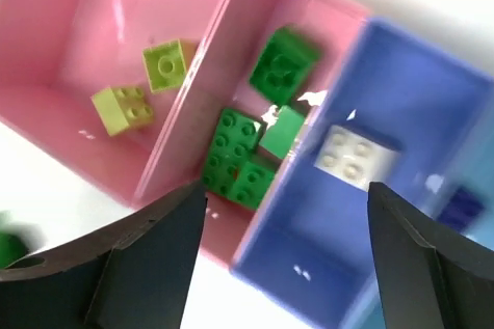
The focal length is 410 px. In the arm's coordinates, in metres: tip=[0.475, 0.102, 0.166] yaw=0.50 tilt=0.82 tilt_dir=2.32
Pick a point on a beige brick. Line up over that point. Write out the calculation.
Beige brick: at (356, 154)
Where the gripper would land: (342, 152)
Offset right in the image ≈ 0.008 m
Offset up in the image ≈ -0.001 m
Image right, in the arm's axes = (cos(yaw), sin(yaw)) = (cos(0.50), sin(0.50)) = (0.878, 0.479)
Image up, in the arm's axes = (-sin(yaw), cos(yaw)) = (-0.479, 0.878)
Move = offset right × image right + offset up × image up = 0.008 × (0.878, 0.479) + (-0.001) × (-0.479, 0.878) = (0.008, 0.003) m
Goal = tip + move = (0.475, 0.102) + (0.008, 0.003) = (0.483, 0.105) m
Distance to move = √(0.008² + 0.003²) = 0.009 m
Lined up already (within 0.02 m)? 0.009 < 0.02, so yes
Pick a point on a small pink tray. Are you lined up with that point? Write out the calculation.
Small pink tray: at (234, 38)
Where the gripper would land: (342, 152)
Offset right in the image ≈ -0.064 m
Offset up in the image ≈ 0.073 m
Image right, in the arm's axes = (cos(yaw), sin(yaw)) = (cos(0.50), sin(0.50)) = (0.878, 0.479)
Image up, in the arm's axes = (-sin(yaw), cos(yaw)) = (-0.479, 0.878)
Move = offset right × image right + offset up × image up = -0.064 × (0.878, 0.479) + 0.073 × (-0.479, 0.878) = (-0.091, 0.033) m
Goal = tip + move = (0.475, 0.102) + (-0.091, 0.033) = (0.384, 0.135) m
Distance to move = √((-0.091)² + 0.033²) = 0.097 m
Lined up (within 0.02 m)? 0.097 ≥ 0.02, so no
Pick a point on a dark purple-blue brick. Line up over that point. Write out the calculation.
Dark purple-blue brick: at (465, 206)
Where the gripper would land: (342, 152)
Offset right in the image ≈ 0.078 m
Offset up in the image ≈ -0.035 m
Image right, in the arm's axes = (cos(yaw), sin(yaw)) = (cos(0.50), sin(0.50)) = (0.878, 0.479)
Image up, in the arm's axes = (-sin(yaw), cos(yaw)) = (-0.479, 0.878)
Move = offset right × image right + offset up × image up = 0.078 × (0.878, 0.479) + (-0.035) × (-0.479, 0.878) = (0.085, 0.007) m
Goal = tip + move = (0.475, 0.102) + (0.085, 0.007) = (0.560, 0.109) m
Distance to move = √(0.085² + 0.007²) = 0.085 m
Lined up already (within 0.02 m)? 0.085 ≥ 0.02, so no
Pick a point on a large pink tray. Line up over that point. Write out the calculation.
Large pink tray: at (84, 8)
Where the gripper would land: (342, 152)
Offset right in the image ≈ -0.212 m
Offset up in the image ≈ 0.109 m
Image right, in the arm's axes = (cos(yaw), sin(yaw)) = (cos(0.50), sin(0.50)) = (0.878, 0.479)
Image up, in the arm's axes = (-sin(yaw), cos(yaw)) = (-0.479, 0.878)
Move = offset right × image right + offset up × image up = -0.212 × (0.878, 0.479) + 0.109 × (-0.479, 0.878) = (-0.238, -0.006) m
Goal = tip + move = (0.475, 0.102) + (-0.238, -0.006) = (0.237, 0.096) m
Distance to move = √((-0.238)² + (-0.006)²) = 0.238 m
Lined up already (within 0.02 m)? 0.238 ≥ 0.02, so no
